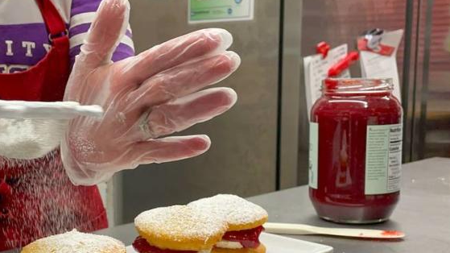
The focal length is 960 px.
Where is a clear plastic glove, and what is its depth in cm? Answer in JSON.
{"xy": [143, 97], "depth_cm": 89.6}
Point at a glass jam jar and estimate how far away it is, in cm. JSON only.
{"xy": [355, 151], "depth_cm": 102.7}
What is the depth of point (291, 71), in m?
1.54
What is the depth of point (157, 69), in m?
0.88
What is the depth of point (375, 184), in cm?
103.5
